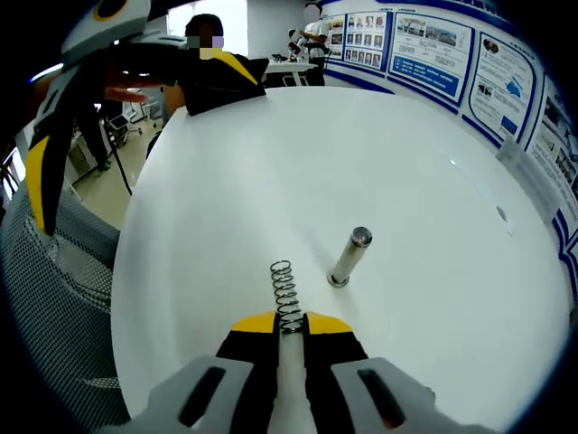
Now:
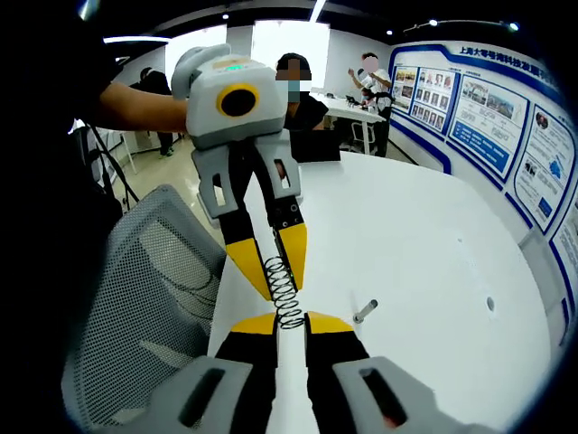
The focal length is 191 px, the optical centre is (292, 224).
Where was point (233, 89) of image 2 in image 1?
moved
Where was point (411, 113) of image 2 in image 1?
[344, 58]
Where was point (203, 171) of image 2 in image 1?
moved
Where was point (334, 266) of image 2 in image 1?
[270, 199]
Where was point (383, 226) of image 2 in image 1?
[335, 137]
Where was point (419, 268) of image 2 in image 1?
[406, 177]
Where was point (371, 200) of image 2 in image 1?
[311, 117]
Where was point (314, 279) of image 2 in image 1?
[238, 230]
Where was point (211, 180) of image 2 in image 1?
moved
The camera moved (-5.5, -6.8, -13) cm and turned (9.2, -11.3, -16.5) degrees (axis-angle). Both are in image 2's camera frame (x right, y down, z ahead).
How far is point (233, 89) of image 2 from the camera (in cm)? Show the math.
Same point in image 1: it moved, so can't triangulate
Depth by eye ~ 9.0 cm
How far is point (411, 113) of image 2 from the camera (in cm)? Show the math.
Same point in image 1: (344, 58)
Lens distortion: too large to triangulate
Depth by eye ~ 262.9 cm
